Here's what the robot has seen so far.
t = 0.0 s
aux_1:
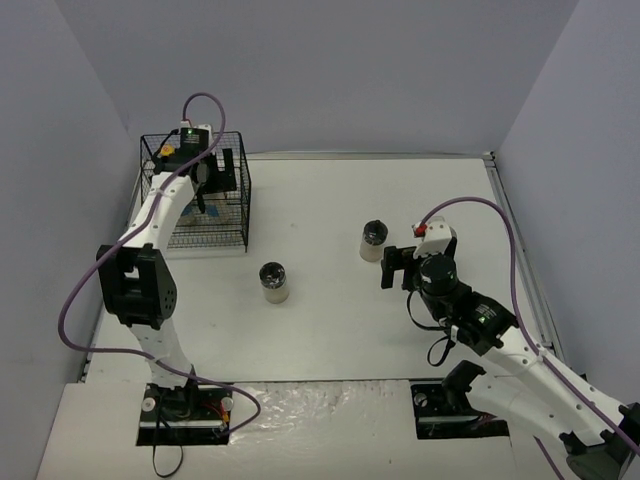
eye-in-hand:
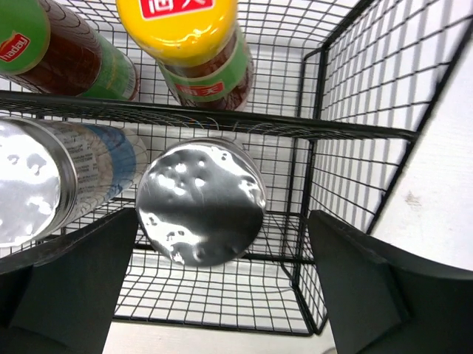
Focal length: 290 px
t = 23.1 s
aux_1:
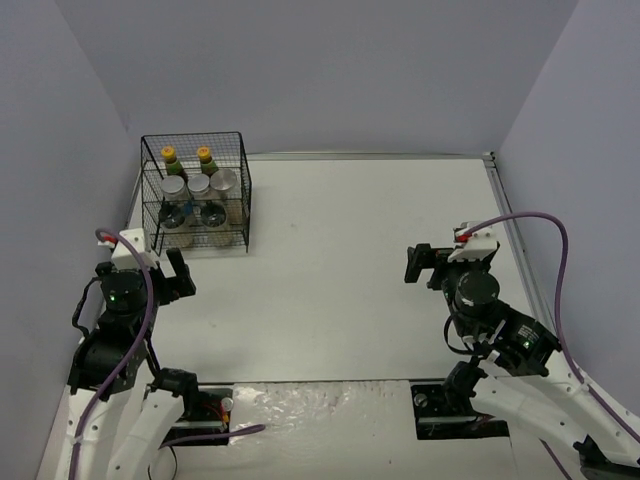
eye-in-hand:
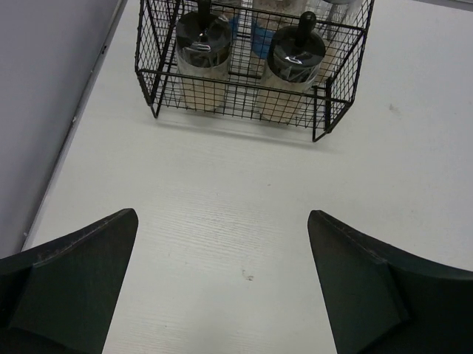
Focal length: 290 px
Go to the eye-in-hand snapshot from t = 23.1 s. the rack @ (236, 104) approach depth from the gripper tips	29.5 centimeters.
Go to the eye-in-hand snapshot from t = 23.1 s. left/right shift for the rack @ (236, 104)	Right 0.9 centimeters.
